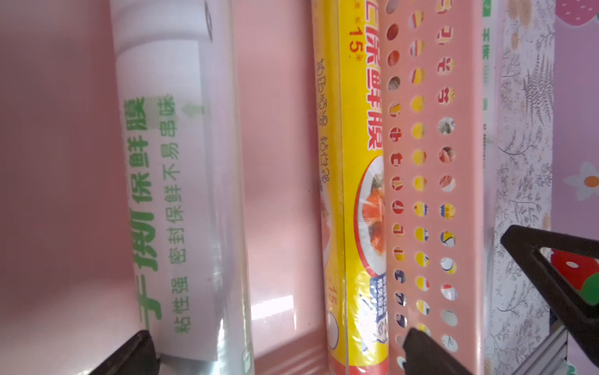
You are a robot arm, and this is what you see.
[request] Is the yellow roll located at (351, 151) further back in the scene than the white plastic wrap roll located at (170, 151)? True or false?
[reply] True
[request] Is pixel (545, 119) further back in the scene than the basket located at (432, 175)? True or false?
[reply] True
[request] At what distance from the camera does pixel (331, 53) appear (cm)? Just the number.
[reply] 15.4
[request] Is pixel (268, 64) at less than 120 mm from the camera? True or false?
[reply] False
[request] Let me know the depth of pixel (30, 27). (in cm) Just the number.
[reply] 10.1
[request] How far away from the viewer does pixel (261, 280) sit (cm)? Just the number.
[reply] 16.4
